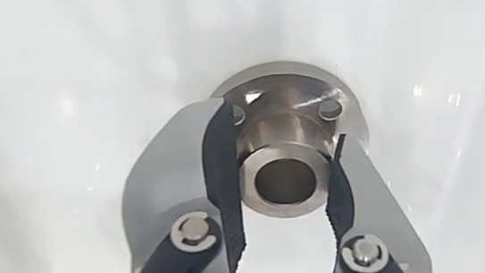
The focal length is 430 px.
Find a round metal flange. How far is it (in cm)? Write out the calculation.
Position in the image: (290, 110)
Endpoints: (275, 63), (318, 207)
Size in pixels = √((318 − 275)² + (207 − 63)²) = 150 px
True size ≈ 4.6 cm
Distance = focal length × true size / size in pixels = 430 × 4.6 / 150 = 13.2 cm
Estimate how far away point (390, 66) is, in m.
0.133
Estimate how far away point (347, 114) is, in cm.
13.6
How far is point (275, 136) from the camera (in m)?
0.121
